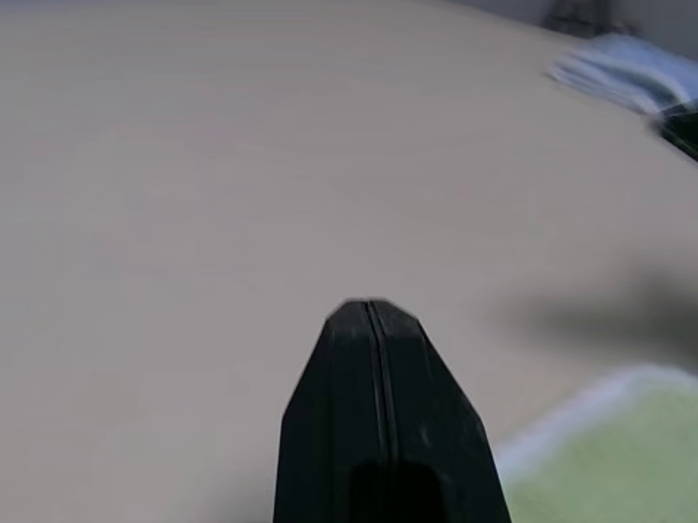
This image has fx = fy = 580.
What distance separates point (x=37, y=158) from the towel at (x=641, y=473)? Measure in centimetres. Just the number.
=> 36.0
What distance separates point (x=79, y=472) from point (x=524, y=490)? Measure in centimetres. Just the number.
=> 14.8
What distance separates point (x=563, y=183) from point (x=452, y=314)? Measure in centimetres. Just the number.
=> 18.5
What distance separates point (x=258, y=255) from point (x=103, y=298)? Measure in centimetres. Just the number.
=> 7.9
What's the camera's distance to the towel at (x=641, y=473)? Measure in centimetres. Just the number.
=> 20.7
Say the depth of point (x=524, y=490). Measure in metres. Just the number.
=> 0.196
